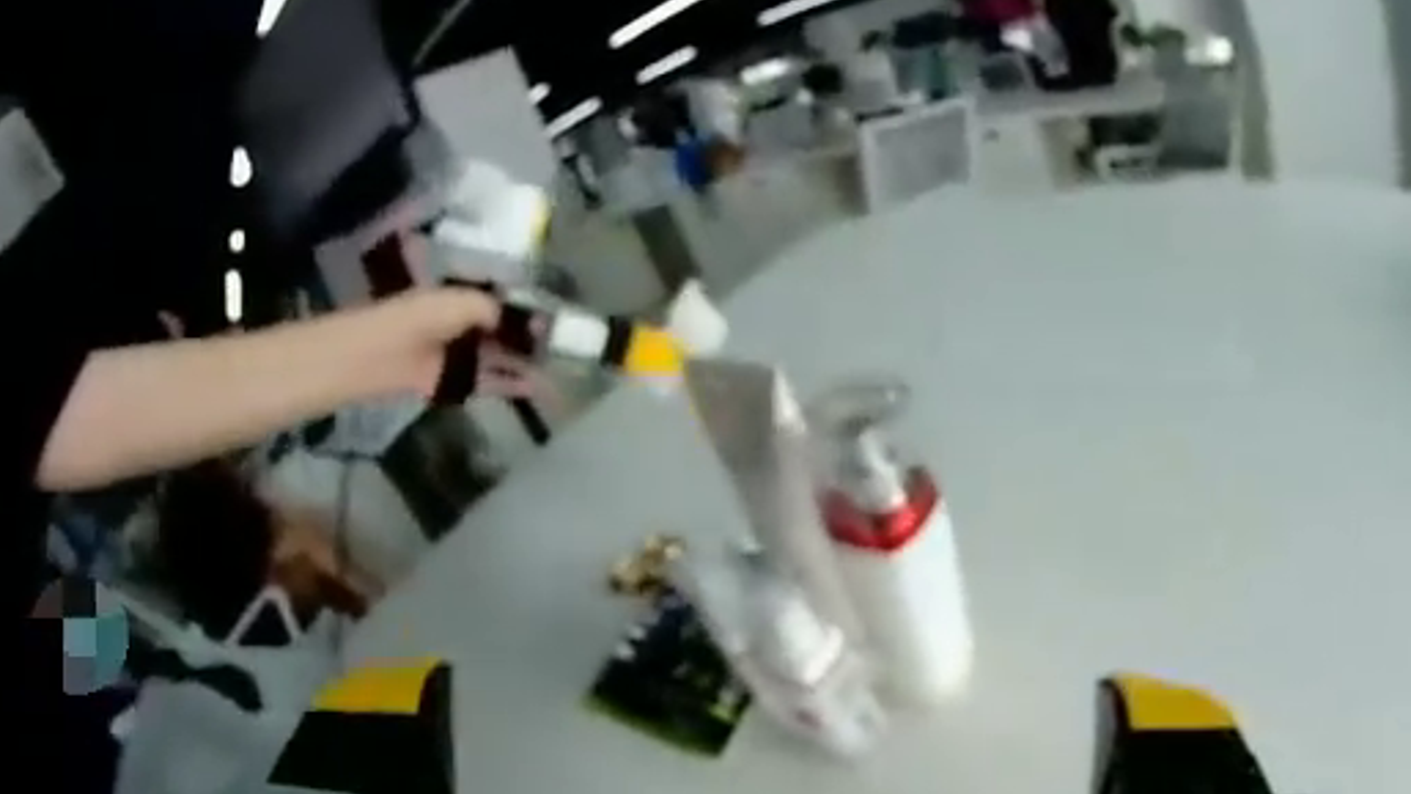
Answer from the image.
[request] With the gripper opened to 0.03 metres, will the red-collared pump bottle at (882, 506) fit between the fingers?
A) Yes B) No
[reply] B
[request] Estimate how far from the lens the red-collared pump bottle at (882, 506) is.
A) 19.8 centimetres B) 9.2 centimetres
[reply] A
